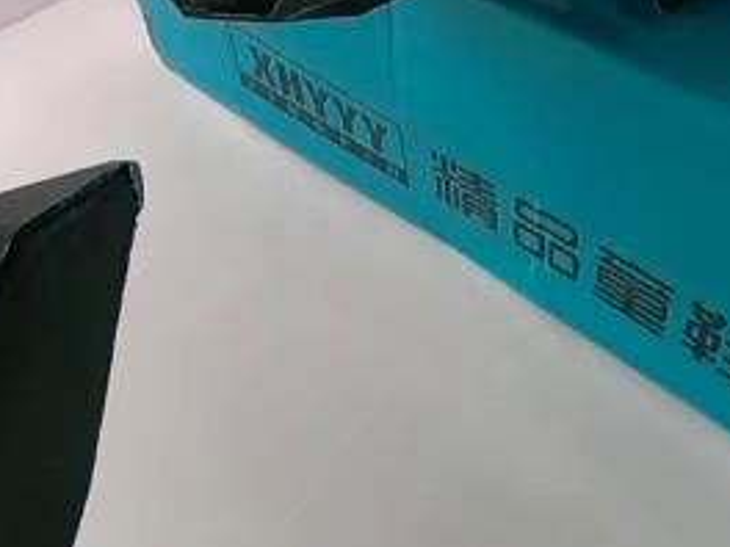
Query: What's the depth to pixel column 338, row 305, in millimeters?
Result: 219 millimeters.
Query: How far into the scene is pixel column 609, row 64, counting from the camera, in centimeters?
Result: 14.5 centimeters.
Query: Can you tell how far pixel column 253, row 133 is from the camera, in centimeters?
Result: 24.5 centimeters.
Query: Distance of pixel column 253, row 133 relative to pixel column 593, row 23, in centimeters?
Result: 11.3 centimeters.
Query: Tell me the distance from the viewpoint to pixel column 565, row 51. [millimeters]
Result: 149 millimeters.
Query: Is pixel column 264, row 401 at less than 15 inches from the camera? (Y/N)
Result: Y.
